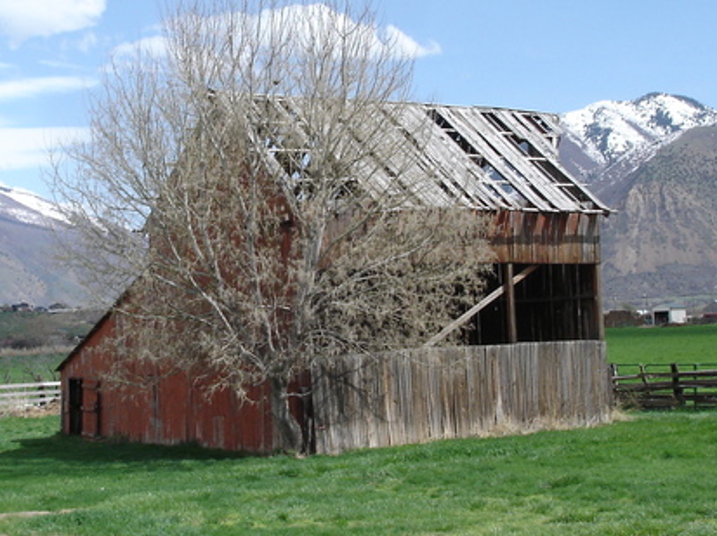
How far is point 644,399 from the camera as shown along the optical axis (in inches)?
1369

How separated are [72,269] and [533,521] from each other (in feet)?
47.3

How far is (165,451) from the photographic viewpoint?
27032 millimetres

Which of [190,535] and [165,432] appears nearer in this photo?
[190,535]

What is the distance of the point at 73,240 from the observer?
25.7 m

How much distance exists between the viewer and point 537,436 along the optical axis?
1020 inches

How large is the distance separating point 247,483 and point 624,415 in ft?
46.5

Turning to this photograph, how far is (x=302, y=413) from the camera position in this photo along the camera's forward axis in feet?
82.2

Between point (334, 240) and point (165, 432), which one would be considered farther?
point (165, 432)

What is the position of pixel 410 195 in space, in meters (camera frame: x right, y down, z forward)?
(1.13, -1.59, 25.06)

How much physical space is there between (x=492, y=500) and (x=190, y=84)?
488 inches

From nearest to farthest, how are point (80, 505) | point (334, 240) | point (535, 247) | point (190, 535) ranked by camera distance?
1. point (190, 535)
2. point (80, 505)
3. point (334, 240)
4. point (535, 247)

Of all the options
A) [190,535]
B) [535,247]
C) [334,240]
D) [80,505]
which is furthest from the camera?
[535,247]

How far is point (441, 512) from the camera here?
1569 centimetres

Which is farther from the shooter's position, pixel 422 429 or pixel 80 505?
pixel 422 429

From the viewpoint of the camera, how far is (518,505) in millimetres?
16217

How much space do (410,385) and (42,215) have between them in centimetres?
1014

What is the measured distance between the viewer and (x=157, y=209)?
24562 millimetres

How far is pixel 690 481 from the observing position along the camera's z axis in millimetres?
17210

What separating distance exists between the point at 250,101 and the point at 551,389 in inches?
407

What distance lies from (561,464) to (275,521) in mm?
6712

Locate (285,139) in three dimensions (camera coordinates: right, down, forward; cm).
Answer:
(-160, -280, 2485)

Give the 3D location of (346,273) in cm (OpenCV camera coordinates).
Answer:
(-27, 11, 2448)
